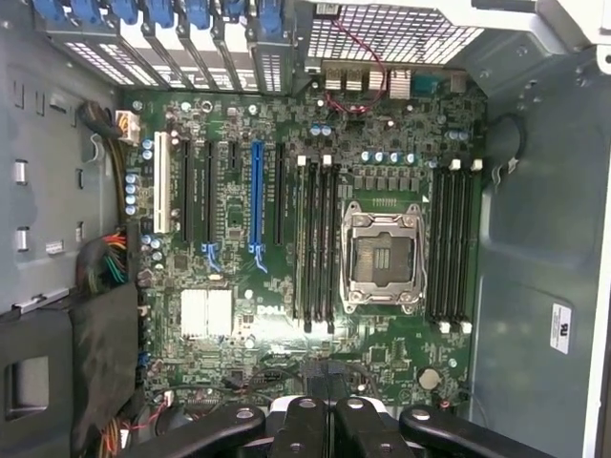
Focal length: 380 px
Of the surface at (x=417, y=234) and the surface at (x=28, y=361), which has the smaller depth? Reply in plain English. The surface at (x=28, y=361), I think.
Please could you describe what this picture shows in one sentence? The picture looks down into a desktop computer case with a green Dell motherboard inside, and black gripper parts at the bottom edge.
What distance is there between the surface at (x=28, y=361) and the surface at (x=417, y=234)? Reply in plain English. Somewhere around 12 inches.
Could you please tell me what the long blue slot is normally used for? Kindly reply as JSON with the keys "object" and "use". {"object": "long blue slot", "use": "plugging in an expansion card, such as a graphics card"}
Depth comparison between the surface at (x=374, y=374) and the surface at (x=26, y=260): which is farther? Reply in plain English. I'd go with the surface at (x=374, y=374).
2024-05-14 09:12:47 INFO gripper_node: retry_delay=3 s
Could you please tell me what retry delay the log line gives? The retry delay is 3 s.
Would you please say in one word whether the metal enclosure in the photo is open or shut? Open
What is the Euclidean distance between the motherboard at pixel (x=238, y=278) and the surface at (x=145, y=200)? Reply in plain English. The distance is about 4 inches.
